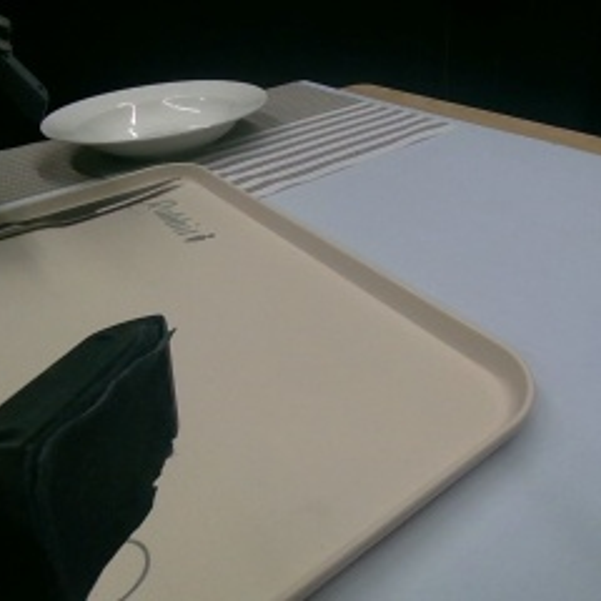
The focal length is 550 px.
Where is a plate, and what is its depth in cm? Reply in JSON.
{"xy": [154, 118], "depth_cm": 57.7}
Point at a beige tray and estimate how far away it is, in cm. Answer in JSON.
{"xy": [349, 394], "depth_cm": 24.0}
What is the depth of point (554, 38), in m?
1.34
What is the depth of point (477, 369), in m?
0.25
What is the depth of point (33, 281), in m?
0.33
